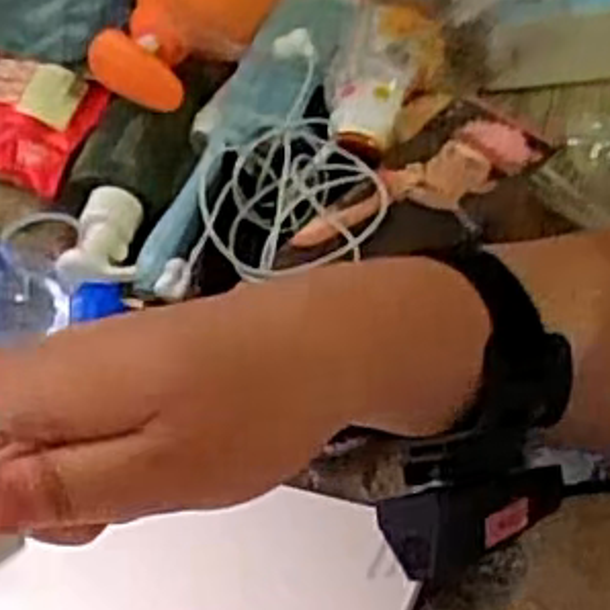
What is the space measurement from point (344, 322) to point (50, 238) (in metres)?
0.330

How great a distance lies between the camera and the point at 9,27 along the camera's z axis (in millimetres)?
722

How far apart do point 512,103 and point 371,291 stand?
1.175ft

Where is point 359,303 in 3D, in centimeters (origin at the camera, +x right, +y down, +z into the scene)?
(1.7, 0.0, 35.2)

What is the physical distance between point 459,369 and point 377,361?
3.0 cm

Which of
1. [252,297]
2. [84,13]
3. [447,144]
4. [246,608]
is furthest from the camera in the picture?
[84,13]

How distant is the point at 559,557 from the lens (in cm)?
46.7

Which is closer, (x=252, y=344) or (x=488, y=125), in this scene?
(x=252, y=344)

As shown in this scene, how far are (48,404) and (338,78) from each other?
34.0 centimetres

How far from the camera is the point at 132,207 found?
1.980ft

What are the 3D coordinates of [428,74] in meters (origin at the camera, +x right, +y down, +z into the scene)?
(0.066, -0.122, 0.618)

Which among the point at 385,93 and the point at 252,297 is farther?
the point at 385,93

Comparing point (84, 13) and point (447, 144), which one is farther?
point (84, 13)

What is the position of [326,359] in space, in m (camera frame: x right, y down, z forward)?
(0.006, 0.016, 0.340)

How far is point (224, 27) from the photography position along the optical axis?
654 mm

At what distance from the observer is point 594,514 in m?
0.476

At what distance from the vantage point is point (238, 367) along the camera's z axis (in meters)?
0.326

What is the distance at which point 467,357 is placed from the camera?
1.190 feet

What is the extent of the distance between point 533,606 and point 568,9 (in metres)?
0.345

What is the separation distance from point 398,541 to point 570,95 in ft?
1.206

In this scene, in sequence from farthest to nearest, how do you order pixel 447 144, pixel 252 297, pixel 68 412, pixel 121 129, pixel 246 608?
pixel 121 129 > pixel 447 144 > pixel 246 608 > pixel 252 297 > pixel 68 412

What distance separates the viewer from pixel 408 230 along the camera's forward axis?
0.551 m

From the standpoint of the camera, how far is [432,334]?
1.175ft
